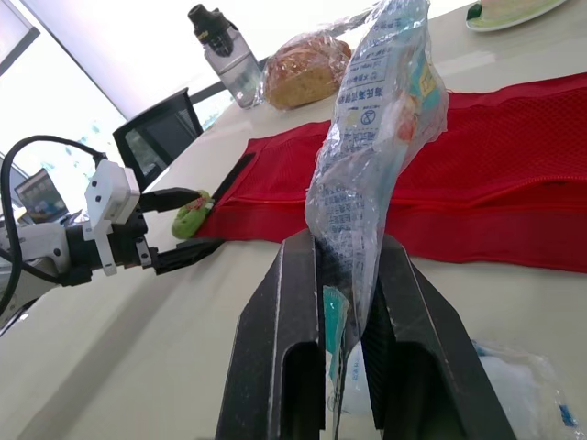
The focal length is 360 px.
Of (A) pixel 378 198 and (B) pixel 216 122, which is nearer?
(A) pixel 378 198

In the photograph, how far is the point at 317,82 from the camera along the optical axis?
57.2 centimetres

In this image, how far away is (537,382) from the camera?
14.8 cm

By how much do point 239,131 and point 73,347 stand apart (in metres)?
0.446

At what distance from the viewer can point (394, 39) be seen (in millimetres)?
84

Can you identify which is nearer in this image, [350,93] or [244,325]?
[244,325]

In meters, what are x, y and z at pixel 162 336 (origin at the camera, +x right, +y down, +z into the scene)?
(-0.121, 0.106, 0.328)

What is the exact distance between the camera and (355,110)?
84mm

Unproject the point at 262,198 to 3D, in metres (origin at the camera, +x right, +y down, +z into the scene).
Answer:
(-0.036, -0.026, 0.399)

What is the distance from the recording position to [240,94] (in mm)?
759

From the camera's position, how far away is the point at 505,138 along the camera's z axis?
260 mm

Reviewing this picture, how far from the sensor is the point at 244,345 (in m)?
0.061

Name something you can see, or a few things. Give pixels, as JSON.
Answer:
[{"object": "clear plastic packet", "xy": [375, 138]}]

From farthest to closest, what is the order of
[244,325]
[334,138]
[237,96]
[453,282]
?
[237,96] → [453,282] → [334,138] → [244,325]

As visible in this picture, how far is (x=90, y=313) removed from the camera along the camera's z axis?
44.0 cm

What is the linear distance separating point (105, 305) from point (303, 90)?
0.431 m

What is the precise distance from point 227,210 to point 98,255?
0.478 ft

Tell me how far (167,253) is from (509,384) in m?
0.324
